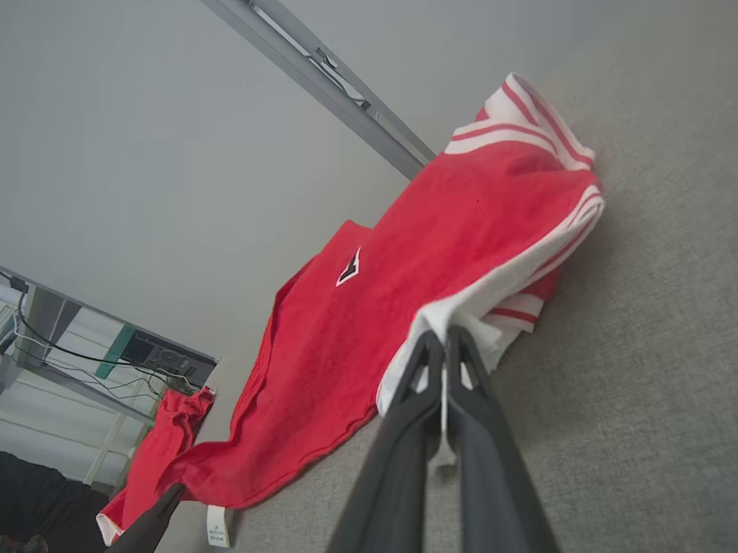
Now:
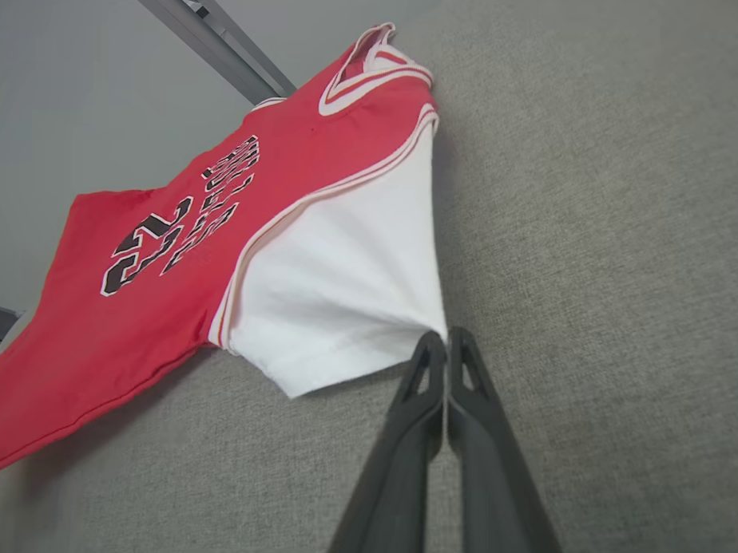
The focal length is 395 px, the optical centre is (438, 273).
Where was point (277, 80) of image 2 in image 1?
[425, 154]
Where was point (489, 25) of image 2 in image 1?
[617, 66]
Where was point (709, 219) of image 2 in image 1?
out of view
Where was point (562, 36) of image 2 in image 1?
[689, 56]
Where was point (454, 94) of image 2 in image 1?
[594, 123]
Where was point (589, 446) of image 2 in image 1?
out of view
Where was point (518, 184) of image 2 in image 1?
[666, 174]
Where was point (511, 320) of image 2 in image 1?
[675, 276]
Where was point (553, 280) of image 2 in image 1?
[712, 239]
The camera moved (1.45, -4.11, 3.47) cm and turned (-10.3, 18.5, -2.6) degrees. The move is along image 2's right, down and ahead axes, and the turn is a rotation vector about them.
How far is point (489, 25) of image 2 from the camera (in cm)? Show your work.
Match in image 1: (617, 66)
Lens distortion: small
With the camera's turn undone = (617, 66) rotated by (10.3, -18.5, 2.6) degrees = (500, -3)
Parallax in y = -3 - 25 = -28 px
Pixels from centre = -3 - 273 = -276 px
Depth = (focal length * move down - pixels from centre * move ahead) / parallax = (395 * (-4.11) - (-276) * 3.47) / (-28) = (-1623.45 - (-957.72)) / (-28) = -665.73 / (-28) = 23.8 cm
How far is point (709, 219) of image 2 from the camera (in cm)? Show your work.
Match in image 1: out of view, so can't triangulate
Estimated depth ~ 12.4 cm
